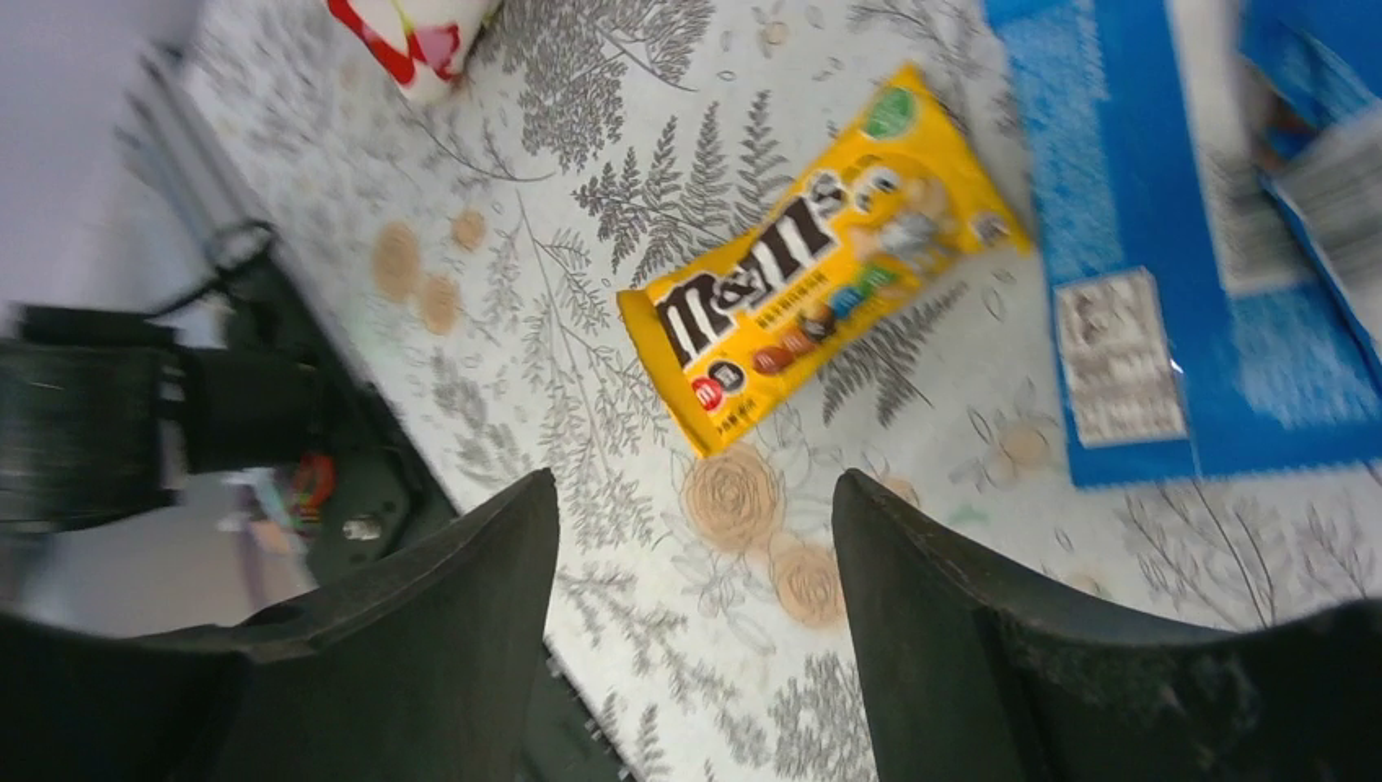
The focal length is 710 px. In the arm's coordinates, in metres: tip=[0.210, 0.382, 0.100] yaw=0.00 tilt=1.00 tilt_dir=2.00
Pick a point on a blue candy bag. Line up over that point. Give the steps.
Blue candy bag: pixel (1216, 378)
Spot straight below the gripper: (855, 453)
Offset right in the image ≈ 0.095 m
Offset up in the image ≈ 0.023 m
Image right, in the arm's axes = (cos(yaw), sin(yaw)) = (cos(0.00), sin(0.00)) = (1.000, 0.000)
Image up, in the arm's axes = (-sin(yaw), cos(yaw)) = (0.000, 1.000)
Move = offset right × image right + offset up × image up = 0.095 × (1.000, 0.000) + 0.023 × (0.000, 1.000) = (0.095, 0.023) m
Target = tip + move = (0.210, 0.382) + (0.095, 0.023) = (0.305, 0.405) m
Length of the move = √(0.095² + 0.023²) = 0.098 m
Lined up before the move (within 0.02 m)? 0.098 ≥ 0.02, so no
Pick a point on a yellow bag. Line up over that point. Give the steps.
Yellow bag: pixel (890, 210)
Spot straight below the gripper: (855, 453)
Offset right in the image ≈ 0.021 m
Offset up in the image ≈ 0.069 m
Image right, in the arm's axes = (cos(yaw), sin(yaw)) = (cos(0.00), sin(0.00)) = (1.000, 0.000)
Image up, in the arm's axes = (-sin(yaw), cos(yaw)) = (0.000, 1.000)
Move = offset right × image right + offset up × image up = 0.021 × (1.000, 0.000) + 0.069 × (0.000, 1.000) = (0.021, 0.069) m
Target = tip + move = (0.210, 0.382) + (0.021, 0.069) = (0.231, 0.451) m
Length of the move = √(0.021² + 0.069²) = 0.072 m
Lined up before the move (within 0.02 m)? 0.072 ≥ 0.02, so no
